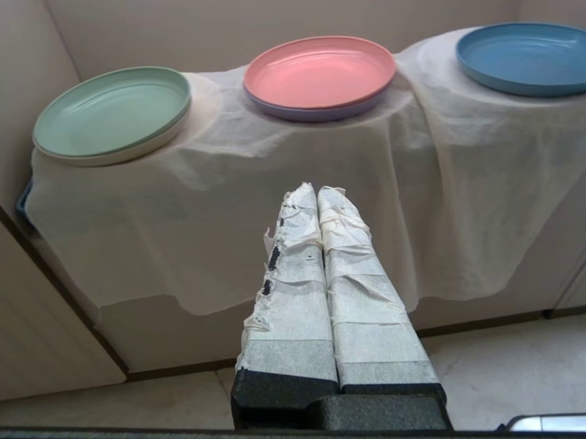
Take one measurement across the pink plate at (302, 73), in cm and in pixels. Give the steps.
Real span ≈ 20.2 cm
Opposite edges: (244, 78), (394, 67)
Apparent span = √((394 - 244)² + (78 - 67)²) = 150 px
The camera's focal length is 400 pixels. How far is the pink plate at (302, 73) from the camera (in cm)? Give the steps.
Depth = focal length · real span / apparent span = 400 · 20.2 / 150 = 53.9 cm
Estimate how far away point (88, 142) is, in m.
0.476
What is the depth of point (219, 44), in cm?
71.7
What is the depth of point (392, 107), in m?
0.486
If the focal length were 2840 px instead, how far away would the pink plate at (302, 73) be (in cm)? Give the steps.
Depth = focal length · real span / apparent span = 2840 · 20.2 / 150 = 382.5 cm
